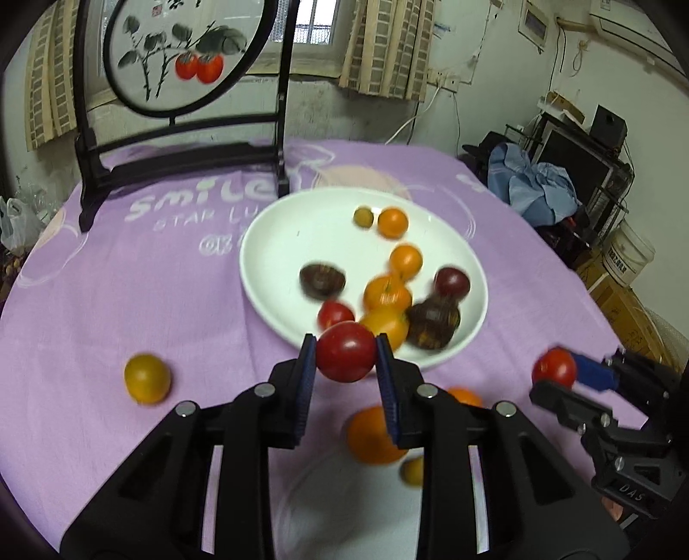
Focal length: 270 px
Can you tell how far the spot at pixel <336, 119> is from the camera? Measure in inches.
Roughly 37 in.
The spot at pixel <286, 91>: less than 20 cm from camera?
No.
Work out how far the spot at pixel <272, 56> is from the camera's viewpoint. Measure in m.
Roughly 0.69 m.
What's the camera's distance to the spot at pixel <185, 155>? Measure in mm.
Roughly 331 mm.
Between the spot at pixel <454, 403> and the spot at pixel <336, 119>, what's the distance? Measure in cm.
Roughly 109 cm.
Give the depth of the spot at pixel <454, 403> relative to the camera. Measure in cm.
Roughly 7 cm.
